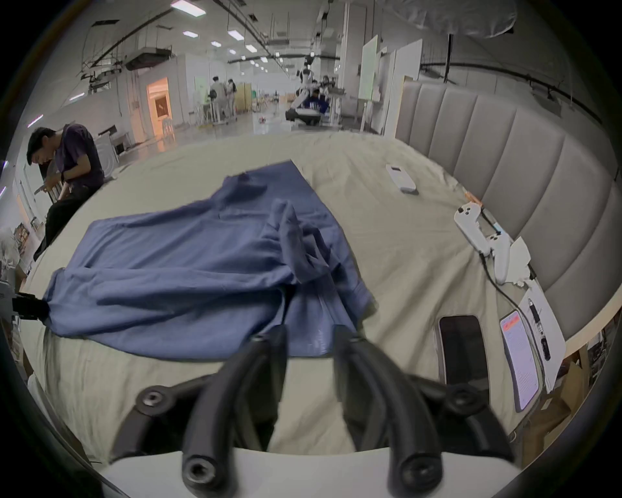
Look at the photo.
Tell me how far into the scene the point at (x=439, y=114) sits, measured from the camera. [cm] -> The depth is 45.1 cm.
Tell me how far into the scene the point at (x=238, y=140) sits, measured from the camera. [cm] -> The depth is 66.5 cm.
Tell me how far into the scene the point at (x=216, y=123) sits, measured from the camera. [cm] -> The depth is 399.3 cm.
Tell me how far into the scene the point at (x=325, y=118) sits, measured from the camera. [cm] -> The depth is 357.4 cm.
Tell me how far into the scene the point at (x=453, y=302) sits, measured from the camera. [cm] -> The depth is 19.3 cm.
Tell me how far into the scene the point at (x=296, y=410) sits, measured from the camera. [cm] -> The depth is 11.7 cm.
